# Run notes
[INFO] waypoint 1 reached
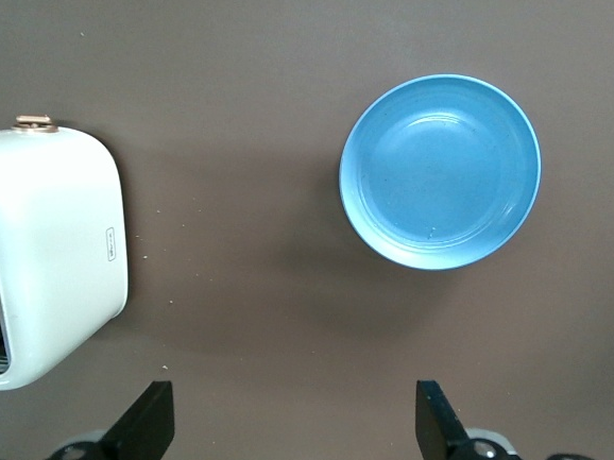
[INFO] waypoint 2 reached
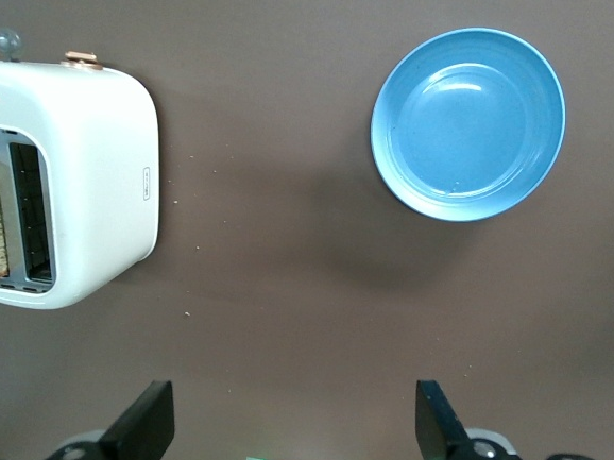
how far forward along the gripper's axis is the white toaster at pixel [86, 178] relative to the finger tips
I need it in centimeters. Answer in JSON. {"estimate_cm": 20.6}
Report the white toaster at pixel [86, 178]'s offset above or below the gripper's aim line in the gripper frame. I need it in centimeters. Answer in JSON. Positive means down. {"down_cm": -9.4}
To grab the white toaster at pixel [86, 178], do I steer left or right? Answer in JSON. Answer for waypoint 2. {"estimate": "left"}
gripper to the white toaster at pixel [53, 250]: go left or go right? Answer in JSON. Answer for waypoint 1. {"estimate": "left"}
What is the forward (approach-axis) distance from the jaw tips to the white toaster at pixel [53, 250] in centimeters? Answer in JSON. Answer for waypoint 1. {"estimate_cm": 20.1}
